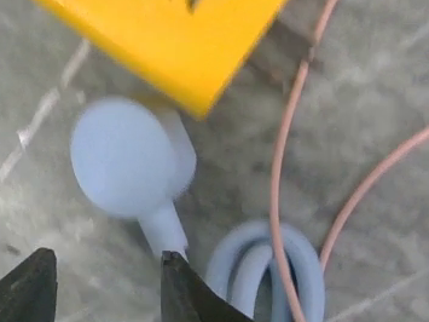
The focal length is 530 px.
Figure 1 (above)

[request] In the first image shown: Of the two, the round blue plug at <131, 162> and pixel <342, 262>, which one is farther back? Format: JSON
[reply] {"result": "pixel <342, 262>"}
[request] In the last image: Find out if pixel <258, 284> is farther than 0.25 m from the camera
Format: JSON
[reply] {"result": false}
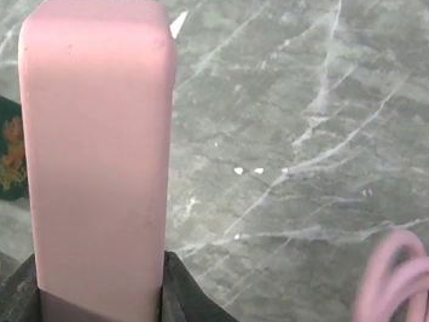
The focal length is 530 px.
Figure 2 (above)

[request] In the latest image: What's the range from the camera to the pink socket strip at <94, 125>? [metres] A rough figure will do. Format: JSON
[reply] {"result_m": 0.09}
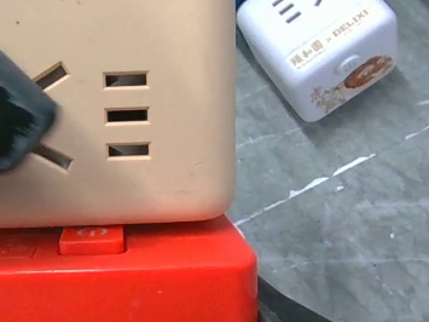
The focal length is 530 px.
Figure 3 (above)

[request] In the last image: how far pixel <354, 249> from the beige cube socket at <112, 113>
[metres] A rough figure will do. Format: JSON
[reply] {"result_m": 0.23}
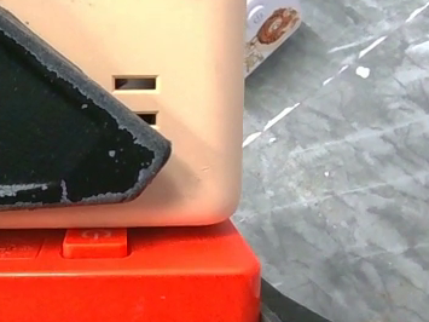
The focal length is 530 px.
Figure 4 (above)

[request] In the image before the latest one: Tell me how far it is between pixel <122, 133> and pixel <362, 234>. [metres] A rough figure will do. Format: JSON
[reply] {"result_m": 0.23}
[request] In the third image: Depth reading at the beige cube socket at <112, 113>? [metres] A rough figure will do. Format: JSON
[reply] {"result_m": 0.09}
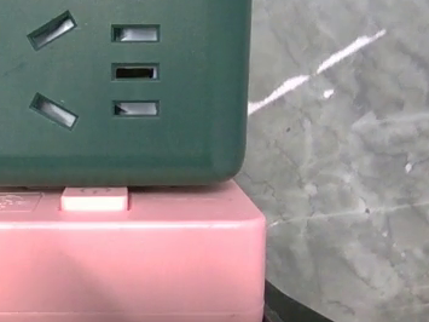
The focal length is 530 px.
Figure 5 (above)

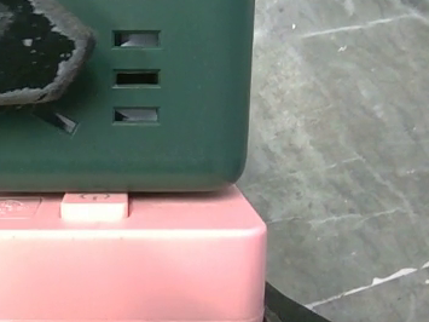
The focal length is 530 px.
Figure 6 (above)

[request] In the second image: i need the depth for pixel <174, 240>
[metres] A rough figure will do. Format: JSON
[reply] {"result_m": 0.29}
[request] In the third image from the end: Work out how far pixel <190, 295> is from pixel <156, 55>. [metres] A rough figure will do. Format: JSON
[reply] {"result_m": 0.04}
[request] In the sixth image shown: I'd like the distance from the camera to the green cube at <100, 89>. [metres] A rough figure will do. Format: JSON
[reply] {"result_m": 0.09}
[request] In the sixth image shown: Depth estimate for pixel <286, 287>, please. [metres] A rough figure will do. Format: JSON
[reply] {"result_m": 0.30}
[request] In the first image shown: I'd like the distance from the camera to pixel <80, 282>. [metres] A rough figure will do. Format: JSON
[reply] {"result_m": 0.19}
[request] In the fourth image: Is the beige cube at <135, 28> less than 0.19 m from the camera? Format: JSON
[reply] {"result": true}
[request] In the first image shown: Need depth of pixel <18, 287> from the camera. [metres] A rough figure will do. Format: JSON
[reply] {"result_m": 0.10}
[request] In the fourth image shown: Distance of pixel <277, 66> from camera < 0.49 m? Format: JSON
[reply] {"result": true}
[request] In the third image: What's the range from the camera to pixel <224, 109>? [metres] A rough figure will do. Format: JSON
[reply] {"result_m": 0.10}
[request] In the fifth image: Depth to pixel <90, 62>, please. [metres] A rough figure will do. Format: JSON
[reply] {"result_m": 0.09}
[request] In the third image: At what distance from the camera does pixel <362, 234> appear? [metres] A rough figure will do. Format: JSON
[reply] {"result_m": 0.30}
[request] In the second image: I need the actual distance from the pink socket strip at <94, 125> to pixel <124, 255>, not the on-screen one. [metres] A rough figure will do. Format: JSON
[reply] {"result_m": 0.03}
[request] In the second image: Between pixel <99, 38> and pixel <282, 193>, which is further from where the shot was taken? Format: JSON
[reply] {"result": "pixel <282, 193>"}
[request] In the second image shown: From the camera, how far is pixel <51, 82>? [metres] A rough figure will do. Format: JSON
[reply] {"result_m": 0.09}
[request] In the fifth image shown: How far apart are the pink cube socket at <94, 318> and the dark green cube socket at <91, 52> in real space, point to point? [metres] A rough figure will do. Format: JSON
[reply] {"result_m": 0.05}
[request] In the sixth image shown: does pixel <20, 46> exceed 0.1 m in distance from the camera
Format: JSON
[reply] {"result": false}
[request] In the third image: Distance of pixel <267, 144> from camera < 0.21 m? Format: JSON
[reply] {"result": false}
